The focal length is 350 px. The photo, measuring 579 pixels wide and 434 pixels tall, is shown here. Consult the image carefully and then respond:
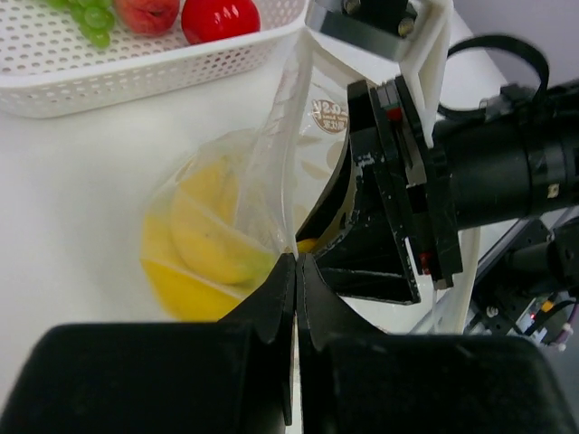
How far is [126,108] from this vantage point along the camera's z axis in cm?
35.3

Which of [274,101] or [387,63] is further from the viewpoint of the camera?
[387,63]

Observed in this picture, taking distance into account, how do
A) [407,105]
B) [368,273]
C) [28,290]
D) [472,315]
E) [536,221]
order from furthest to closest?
1. [536,221]
2. [472,315]
3. [28,290]
4. [368,273]
5. [407,105]

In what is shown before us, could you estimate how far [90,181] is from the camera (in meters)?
0.321

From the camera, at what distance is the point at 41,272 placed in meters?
0.288

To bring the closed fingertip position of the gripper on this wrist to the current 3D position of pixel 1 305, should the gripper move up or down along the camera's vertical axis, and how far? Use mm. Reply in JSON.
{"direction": "down", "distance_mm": 49}

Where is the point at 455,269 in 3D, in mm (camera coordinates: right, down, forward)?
(80, 26, 174)

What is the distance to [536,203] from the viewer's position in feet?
0.505

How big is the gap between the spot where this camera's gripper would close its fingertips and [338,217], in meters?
0.055

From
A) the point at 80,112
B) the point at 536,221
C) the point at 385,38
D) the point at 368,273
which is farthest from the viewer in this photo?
the point at 536,221

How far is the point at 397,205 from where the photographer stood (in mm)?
156

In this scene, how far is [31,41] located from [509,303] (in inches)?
23.93

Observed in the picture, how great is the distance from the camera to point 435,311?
0.411 metres

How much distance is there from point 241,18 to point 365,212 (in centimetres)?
28.3

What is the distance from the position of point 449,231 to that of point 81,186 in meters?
0.309

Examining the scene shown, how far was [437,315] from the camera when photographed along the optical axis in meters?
0.412

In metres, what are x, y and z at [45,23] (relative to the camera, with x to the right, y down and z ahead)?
(-0.246, -0.192, 0.346)

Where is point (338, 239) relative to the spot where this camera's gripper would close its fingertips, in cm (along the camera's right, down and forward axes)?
(2.3, -0.8, 3.8)

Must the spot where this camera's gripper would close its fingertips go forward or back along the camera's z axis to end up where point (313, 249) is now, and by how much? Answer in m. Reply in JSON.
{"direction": "forward", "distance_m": 0.064}

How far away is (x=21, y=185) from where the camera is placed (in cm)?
30.1

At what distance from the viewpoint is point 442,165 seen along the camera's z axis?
0.136 meters

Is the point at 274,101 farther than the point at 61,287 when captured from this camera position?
Yes

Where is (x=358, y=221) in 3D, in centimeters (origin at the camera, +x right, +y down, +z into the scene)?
(3.2, 0.2, 17.3)

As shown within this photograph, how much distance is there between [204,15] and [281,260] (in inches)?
12.34

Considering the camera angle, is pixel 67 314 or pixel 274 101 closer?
pixel 67 314

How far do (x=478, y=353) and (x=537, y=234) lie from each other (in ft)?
1.884

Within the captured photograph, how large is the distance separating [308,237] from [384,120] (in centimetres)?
9.9
